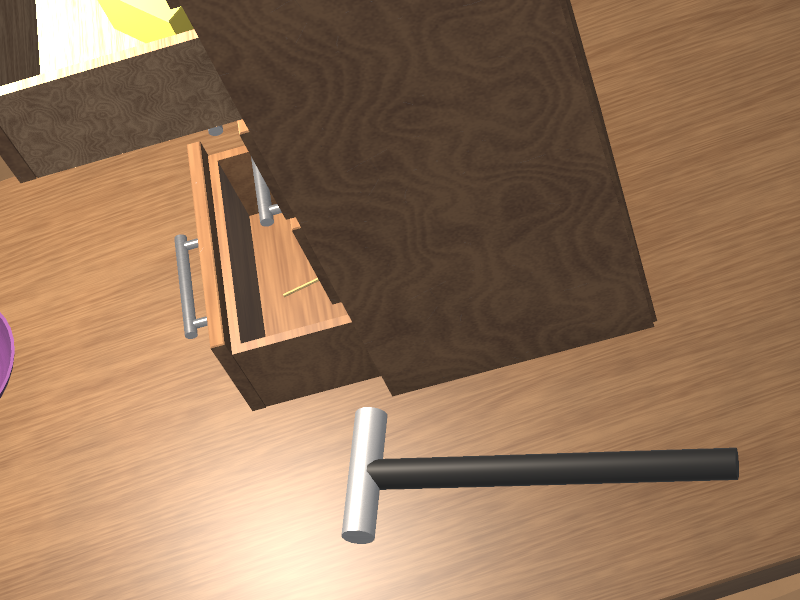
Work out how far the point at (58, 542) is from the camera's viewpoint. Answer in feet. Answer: approximately 5.5 ft
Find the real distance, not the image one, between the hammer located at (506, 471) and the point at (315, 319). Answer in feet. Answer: approximately 0.8 ft
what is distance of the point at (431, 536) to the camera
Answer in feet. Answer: approximately 5.2 ft
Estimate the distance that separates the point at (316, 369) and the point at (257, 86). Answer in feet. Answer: approximately 1.3 ft
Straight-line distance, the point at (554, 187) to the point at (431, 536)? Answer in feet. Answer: approximately 1.0 ft
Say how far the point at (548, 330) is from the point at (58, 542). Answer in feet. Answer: approximately 1.5 ft
